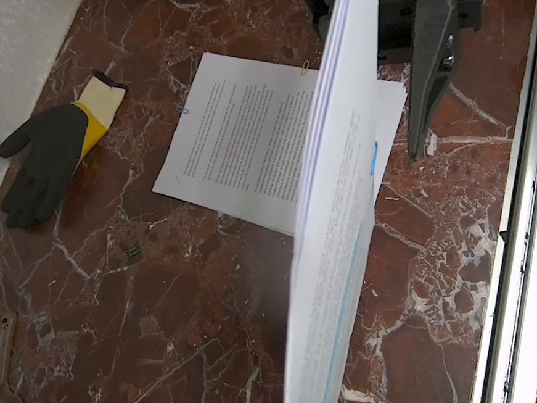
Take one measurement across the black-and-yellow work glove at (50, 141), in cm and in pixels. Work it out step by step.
True span ≈ 23.8 cm
Edge pixels: (4, 212), (96, 72)
Apparent span = √((96 − 4)² + (212 − 72)²) = 168 px
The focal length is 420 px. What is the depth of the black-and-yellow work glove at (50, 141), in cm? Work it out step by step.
Distance = focal length × true span / apparent span = 420 × 23.8 / 168 = 59.5 cm
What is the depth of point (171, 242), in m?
0.552
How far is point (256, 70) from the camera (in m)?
0.596
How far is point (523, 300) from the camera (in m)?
0.443
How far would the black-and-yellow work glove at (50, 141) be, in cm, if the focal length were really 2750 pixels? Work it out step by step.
Distance = focal length × true span / apparent span = 2750 × 23.8 / 168 = 389.6 cm
